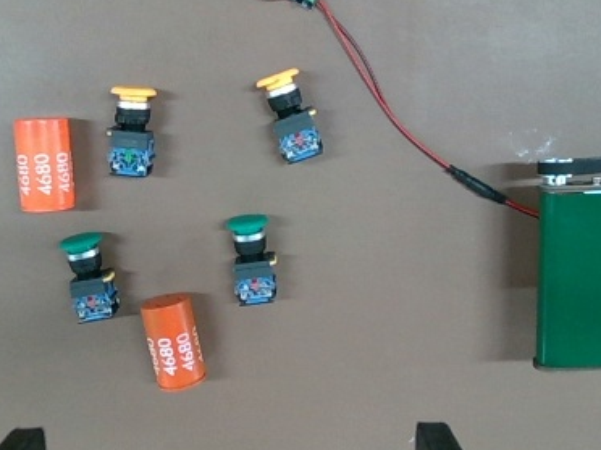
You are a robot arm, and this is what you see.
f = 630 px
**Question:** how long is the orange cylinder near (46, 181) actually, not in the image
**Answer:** 7.9 cm

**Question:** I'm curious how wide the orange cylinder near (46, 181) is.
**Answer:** 4.6 cm

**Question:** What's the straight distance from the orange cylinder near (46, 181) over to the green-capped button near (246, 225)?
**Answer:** 17.7 cm

